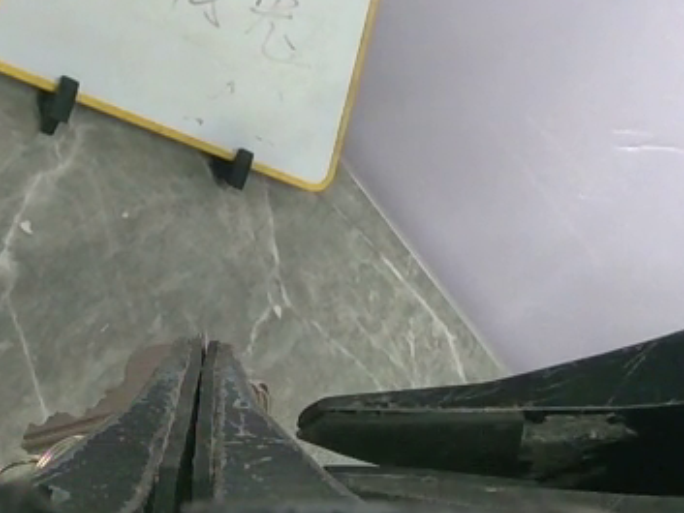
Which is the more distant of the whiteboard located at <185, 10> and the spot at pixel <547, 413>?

The whiteboard located at <185, 10> is further away.

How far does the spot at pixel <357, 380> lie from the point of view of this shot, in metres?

0.584m.

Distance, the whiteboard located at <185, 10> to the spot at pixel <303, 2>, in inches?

Best guess: 4.2in.

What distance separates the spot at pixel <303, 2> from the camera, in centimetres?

Maybe 62.0cm.

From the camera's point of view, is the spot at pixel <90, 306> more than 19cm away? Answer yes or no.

Yes

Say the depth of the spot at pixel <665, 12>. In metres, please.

Depth: 0.619m.

